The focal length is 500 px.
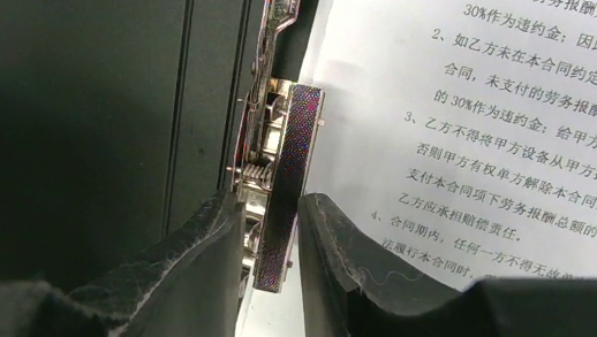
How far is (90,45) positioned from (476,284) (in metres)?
0.175

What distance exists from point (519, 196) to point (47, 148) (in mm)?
173

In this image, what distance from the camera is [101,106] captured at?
183mm

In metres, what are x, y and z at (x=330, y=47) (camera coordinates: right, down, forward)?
(0.010, -0.039, 0.158)

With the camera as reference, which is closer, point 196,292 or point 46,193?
point 196,292

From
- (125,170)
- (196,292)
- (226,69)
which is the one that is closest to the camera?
(196,292)

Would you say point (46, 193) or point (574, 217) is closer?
point (574, 217)

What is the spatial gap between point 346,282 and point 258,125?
9.3 cm

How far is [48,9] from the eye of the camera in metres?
0.175

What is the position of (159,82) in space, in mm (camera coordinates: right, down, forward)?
(-50, -31, 176)

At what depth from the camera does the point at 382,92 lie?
6.27 inches

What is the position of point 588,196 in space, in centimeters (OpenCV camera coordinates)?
(8.9, 0.8, 15.7)

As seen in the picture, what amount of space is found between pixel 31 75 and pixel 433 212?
0.156 m

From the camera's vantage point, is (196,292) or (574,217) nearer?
(196,292)

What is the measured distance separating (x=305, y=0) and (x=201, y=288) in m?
0.104

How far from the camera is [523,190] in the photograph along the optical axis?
0.525 ft

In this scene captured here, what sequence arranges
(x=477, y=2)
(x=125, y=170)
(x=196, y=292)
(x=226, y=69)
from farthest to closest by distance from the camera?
(x=125, y=170) → (x=226, y=69) → (x=477, y=2) → (x=196, y=292)

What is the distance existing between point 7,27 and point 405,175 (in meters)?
0.156

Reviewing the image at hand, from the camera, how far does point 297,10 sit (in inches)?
5.79

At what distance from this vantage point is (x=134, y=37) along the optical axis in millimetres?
172

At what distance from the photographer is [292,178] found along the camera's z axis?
151 mm

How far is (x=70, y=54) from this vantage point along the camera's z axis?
0.179 m

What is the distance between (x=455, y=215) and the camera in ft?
0.548
